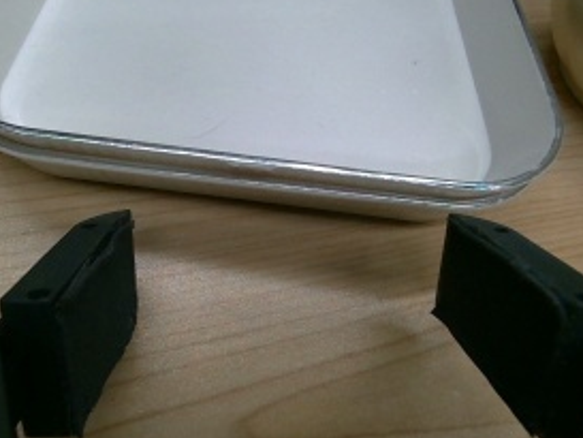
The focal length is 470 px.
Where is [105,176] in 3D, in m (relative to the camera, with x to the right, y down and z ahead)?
(-0.043, -0.010, 0.104)

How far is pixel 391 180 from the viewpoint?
102mm

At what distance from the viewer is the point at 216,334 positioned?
10.4 cm

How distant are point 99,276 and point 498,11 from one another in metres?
0.145

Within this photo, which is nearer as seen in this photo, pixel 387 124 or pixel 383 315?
pixel 383 315

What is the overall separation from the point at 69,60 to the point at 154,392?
0.315 feet

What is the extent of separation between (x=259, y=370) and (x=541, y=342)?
0.182ft

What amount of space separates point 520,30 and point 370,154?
0.058 m

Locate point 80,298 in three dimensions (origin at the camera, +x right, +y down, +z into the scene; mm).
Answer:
(-30, 11, 63)

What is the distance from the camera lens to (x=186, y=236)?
0.375 ft

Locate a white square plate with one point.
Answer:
(250, 77)

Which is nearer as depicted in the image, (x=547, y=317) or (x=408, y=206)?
(x=547, y=317)

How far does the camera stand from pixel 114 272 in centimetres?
7.6

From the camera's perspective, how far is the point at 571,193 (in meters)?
0.148

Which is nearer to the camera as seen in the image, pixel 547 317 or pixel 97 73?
pixel 547 317

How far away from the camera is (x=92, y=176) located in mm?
105

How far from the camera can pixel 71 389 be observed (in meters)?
0.061

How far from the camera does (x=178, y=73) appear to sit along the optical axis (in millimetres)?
133
